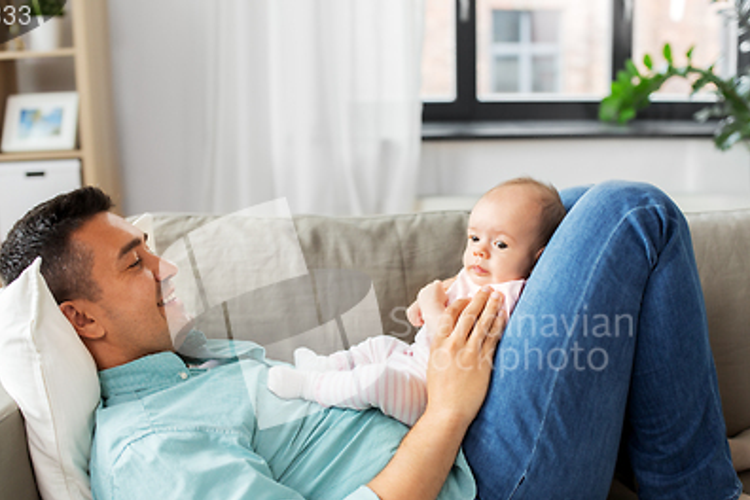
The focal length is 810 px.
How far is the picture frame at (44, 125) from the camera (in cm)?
298.4
